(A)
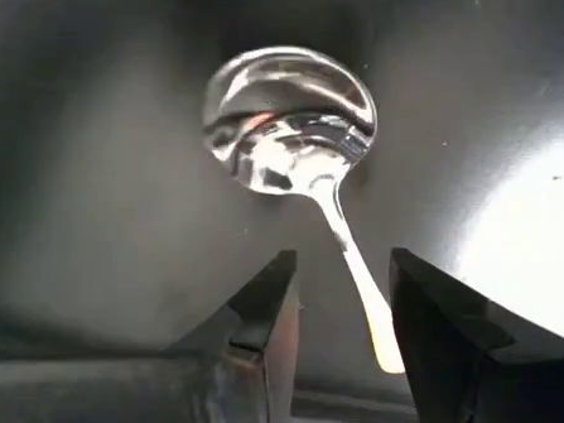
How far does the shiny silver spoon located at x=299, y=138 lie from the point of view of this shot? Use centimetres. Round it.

About 9 cm.

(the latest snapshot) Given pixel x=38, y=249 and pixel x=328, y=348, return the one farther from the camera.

Pixel x=328, y=348.

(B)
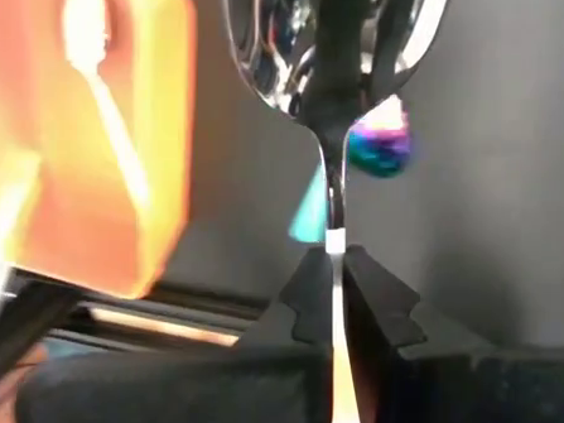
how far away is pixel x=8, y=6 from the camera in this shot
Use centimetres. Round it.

About 25 cm.

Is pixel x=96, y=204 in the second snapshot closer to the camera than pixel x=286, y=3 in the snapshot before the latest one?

No.

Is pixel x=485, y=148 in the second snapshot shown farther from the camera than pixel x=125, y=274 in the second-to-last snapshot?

Yes.

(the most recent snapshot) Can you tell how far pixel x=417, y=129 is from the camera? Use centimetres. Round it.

About 23 cm.

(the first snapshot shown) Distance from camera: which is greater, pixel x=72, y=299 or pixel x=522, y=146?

Pixel x=72, y=299.

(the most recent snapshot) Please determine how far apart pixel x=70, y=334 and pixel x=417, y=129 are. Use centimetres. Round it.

About 31 cm.

